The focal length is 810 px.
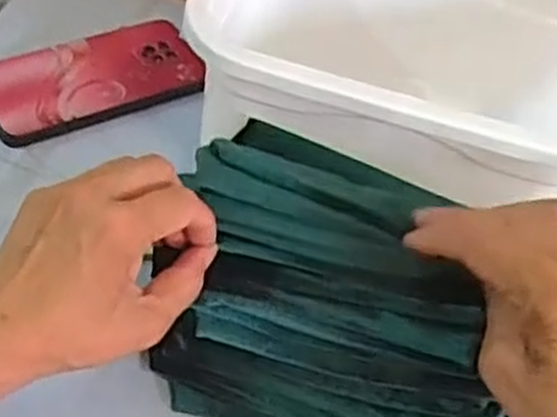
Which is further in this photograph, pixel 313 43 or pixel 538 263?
pixel 313 43

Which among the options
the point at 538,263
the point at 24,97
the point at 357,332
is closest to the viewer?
the point at 538,263

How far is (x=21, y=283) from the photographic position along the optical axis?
13.47 inches

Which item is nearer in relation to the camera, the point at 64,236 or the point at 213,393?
the point at 64,236

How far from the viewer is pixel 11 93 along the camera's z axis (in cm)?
51.8

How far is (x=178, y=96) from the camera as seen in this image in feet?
1.842

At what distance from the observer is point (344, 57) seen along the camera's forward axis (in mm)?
593

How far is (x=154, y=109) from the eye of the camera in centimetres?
55.0

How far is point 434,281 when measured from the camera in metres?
0.387

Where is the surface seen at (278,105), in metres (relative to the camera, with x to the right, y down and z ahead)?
(-0.001, -0.057, 0.449)

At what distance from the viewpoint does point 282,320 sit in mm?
398

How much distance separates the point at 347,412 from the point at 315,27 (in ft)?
0.946

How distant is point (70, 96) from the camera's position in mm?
528

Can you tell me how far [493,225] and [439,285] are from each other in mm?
45

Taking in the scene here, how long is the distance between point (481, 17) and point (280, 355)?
0.287m

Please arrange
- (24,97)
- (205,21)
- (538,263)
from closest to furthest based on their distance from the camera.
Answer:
(538,263) → (205,21) → (24,97)

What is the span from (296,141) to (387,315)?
0.114 meters

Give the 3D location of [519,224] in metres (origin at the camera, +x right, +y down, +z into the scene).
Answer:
(0.098, 0.007, 0.353)

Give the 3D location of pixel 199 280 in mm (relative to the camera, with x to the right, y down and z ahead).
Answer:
(-39, 35, 388)

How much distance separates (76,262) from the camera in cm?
33.8

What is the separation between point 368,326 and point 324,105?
0.124 meters

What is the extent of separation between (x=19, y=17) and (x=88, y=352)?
0.343 m
